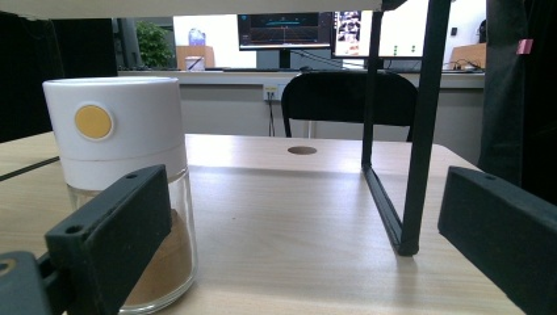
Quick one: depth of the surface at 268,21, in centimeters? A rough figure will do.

178 cm

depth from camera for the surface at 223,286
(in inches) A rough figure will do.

7 in

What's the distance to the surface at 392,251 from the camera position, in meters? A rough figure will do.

0.22 m

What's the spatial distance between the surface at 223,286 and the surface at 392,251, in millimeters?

129 mm

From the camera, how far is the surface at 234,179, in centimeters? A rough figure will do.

36 cm

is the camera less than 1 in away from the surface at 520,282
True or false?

false

